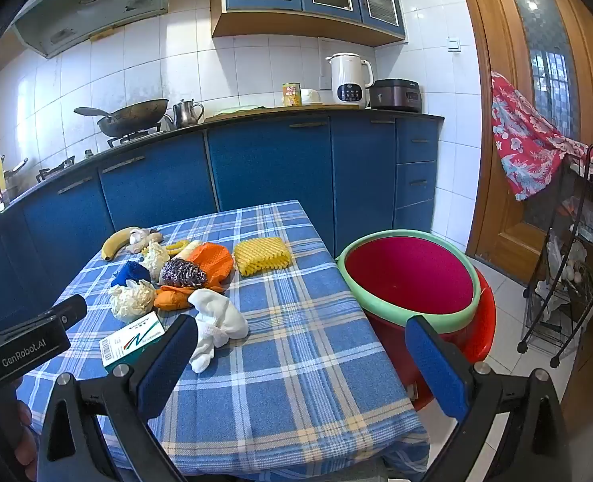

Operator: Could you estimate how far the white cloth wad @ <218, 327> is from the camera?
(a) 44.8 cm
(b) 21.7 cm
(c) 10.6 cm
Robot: (b) 21.7 cm
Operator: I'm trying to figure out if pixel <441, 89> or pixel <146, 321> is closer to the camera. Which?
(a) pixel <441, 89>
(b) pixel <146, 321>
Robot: (b) pixel <146, 321>
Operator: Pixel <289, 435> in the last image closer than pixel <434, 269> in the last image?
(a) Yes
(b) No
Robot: (a) Yes
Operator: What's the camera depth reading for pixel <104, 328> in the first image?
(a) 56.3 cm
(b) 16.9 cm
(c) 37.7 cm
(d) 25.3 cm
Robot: (d) 25.3 cm
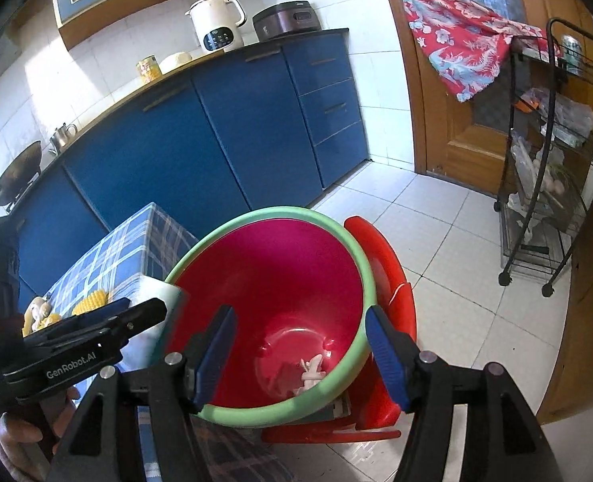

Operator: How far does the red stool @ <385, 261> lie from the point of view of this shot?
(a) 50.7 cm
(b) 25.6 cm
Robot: (b) 25.6 cm
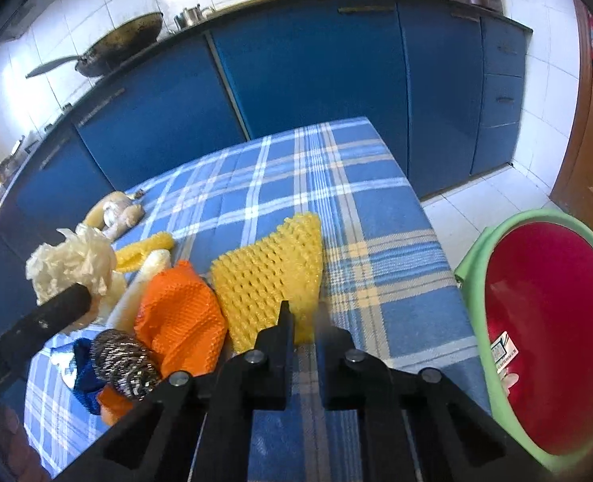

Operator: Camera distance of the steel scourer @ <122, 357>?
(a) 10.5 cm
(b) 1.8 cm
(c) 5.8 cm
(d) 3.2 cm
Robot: (a) 10.5 cm
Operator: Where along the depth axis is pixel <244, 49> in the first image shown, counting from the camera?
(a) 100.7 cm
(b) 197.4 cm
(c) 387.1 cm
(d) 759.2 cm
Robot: (a) 100.7 cm
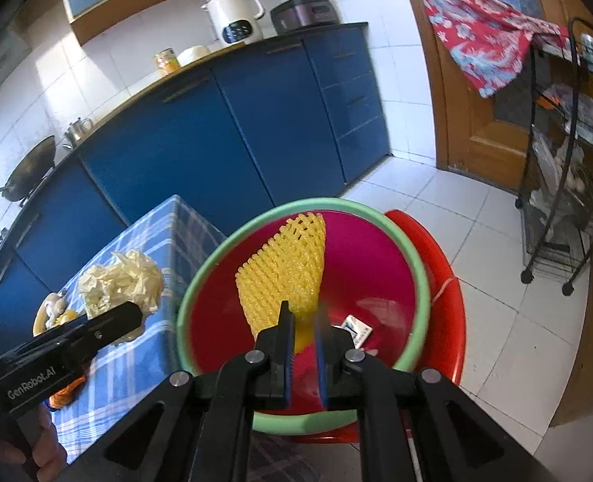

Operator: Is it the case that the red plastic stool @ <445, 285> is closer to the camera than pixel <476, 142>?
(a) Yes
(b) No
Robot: (a) Yes
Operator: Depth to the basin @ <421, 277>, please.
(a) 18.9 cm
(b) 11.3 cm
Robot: (a) 18.9 cm
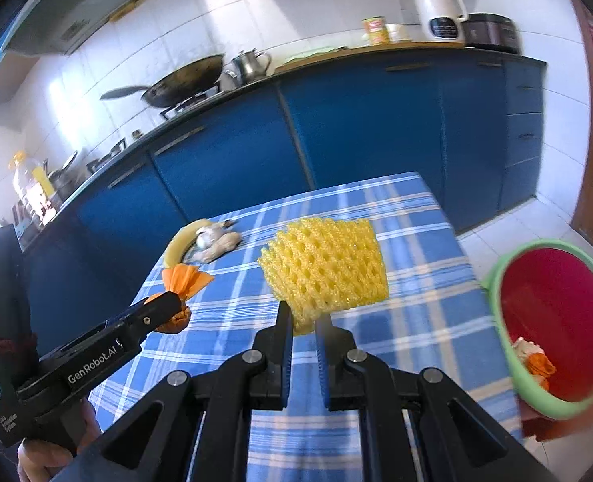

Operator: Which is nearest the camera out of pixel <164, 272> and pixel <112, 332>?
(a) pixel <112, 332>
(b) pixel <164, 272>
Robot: (a) pixel <112, 332>
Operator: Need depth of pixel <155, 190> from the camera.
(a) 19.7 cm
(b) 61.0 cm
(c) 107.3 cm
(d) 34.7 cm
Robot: (b) 61.0 cm
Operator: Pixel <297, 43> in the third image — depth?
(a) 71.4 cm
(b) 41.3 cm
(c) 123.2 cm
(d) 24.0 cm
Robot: (b) 41.3 cm
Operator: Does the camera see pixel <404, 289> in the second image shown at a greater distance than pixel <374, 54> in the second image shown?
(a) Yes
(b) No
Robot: (b) No
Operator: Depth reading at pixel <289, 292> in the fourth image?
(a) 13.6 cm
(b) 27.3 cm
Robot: (a) 13.6 cm
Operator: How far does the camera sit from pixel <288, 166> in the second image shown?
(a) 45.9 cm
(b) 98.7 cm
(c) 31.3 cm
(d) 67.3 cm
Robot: (b) 98.7 cm
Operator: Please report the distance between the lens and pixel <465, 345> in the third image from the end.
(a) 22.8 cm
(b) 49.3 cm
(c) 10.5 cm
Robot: (c) 10.5 cm
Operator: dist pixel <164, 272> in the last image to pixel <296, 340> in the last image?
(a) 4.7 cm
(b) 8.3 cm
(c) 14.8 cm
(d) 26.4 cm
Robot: (c) 14.8 cm
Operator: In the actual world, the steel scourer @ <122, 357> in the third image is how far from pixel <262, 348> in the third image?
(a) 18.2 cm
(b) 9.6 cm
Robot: (b) 9.6 cm
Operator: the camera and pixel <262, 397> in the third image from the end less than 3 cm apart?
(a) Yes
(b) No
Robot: (b) No
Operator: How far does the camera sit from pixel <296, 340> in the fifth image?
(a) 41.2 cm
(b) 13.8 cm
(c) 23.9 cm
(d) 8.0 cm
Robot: (c) 23.9 cm
